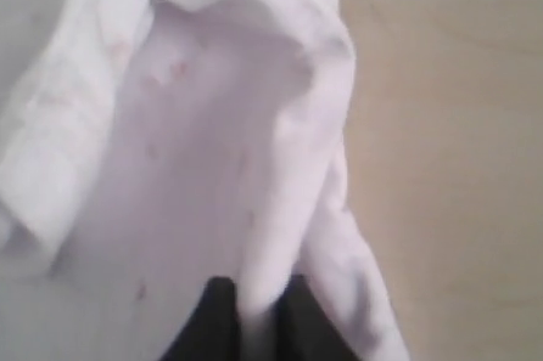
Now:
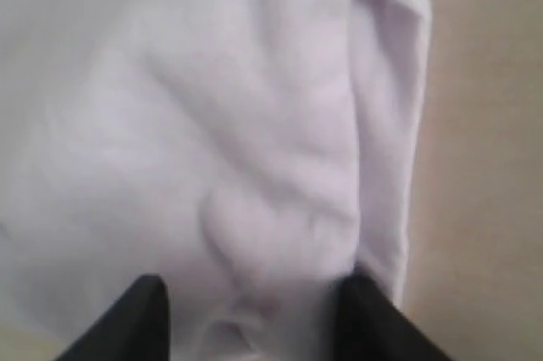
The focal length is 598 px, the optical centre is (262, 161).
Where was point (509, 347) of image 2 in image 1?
out of view
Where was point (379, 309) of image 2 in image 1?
on the gripper
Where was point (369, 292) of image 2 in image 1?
on the gripper
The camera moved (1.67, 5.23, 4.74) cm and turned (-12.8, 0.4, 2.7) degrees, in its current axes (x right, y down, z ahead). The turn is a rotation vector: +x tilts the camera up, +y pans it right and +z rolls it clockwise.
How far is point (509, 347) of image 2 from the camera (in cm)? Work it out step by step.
Same point in image 1: out of view, so can't triangulate
Depth by eye ~ 10.8 cm
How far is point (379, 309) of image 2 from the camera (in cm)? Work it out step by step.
Same point in image 1: it moves with the camera, so can't triangulate
Depth by eye ~ 10.1 cm
